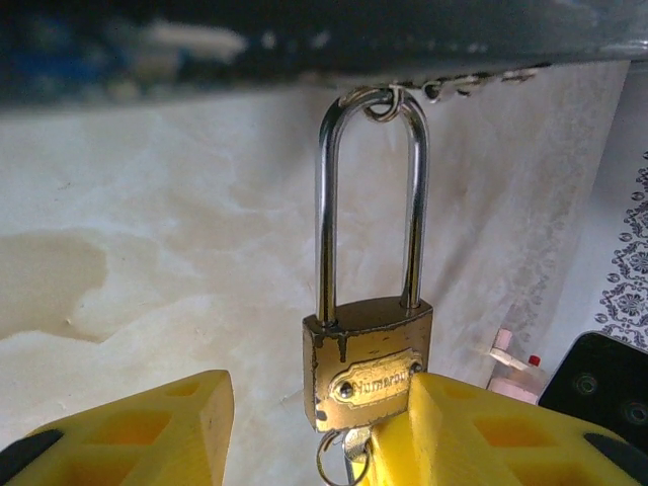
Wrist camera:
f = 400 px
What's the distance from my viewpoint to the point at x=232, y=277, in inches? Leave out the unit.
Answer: 5.1
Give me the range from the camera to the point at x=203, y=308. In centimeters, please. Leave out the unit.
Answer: 12.3
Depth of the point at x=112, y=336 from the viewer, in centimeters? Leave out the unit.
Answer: 10.5
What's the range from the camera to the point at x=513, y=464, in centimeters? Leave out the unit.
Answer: 5.8
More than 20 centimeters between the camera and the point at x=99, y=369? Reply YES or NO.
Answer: NO
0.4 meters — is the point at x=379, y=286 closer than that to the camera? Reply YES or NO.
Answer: YES
